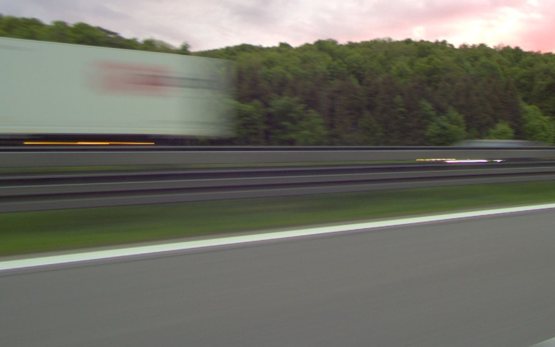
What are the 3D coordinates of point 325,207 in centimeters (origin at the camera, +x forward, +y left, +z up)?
(864, -87, -60)

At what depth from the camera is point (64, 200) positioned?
20.1 ft

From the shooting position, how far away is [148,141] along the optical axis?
51.5 ft

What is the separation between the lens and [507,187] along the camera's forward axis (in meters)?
12.9

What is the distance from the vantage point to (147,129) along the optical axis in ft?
49.4

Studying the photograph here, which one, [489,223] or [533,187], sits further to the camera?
[533,187]

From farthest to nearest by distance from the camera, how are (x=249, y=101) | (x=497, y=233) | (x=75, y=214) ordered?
(x=249, y=101)
(x=497, y=233)
(x=75, y=214)

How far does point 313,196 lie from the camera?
8506 mm

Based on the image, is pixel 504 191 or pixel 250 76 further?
pixel 250 76

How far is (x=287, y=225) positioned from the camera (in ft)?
24.2

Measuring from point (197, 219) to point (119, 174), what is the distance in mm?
2297

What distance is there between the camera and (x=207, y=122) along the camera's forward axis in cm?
1606

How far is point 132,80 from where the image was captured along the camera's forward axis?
48.0ft

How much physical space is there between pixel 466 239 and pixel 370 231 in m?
1.38

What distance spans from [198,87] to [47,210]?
33.9 ft

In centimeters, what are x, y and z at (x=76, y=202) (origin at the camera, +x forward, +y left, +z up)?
(619, 264, -35)

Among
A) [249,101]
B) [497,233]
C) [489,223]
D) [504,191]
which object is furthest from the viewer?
[249,101]

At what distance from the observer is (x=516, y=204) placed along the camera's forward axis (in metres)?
10.0

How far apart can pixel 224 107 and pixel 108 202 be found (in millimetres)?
10273

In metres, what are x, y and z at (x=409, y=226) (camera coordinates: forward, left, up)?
(7.62, -2.15, -0.82)

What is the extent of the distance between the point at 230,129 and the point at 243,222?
986 centimetres

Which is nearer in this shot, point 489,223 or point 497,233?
point 497,233

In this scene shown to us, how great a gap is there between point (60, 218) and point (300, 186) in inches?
151
